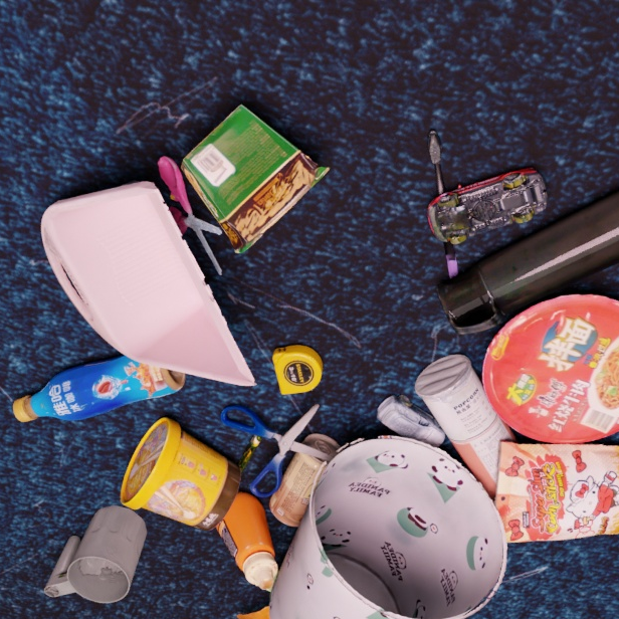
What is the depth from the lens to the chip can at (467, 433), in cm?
109.0
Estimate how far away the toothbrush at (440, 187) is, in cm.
97.3
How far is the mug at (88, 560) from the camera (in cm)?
123.8
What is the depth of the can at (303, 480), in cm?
115.9
